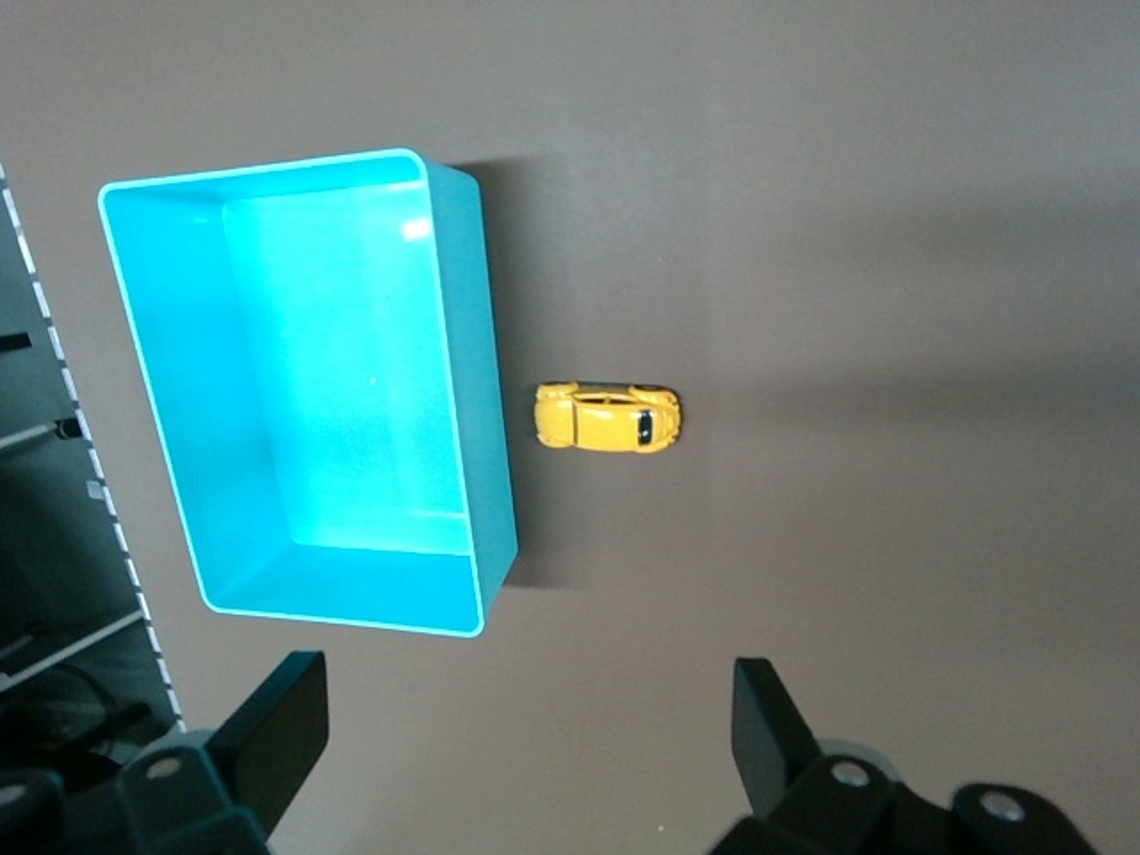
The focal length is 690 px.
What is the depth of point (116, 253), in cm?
46.7
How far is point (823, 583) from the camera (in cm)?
51.3
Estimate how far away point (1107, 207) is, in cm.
39.8
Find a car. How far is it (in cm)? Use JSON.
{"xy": [608, 419], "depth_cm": 48.8}
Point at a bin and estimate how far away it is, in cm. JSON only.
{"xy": [460, 410], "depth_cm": 44.9}
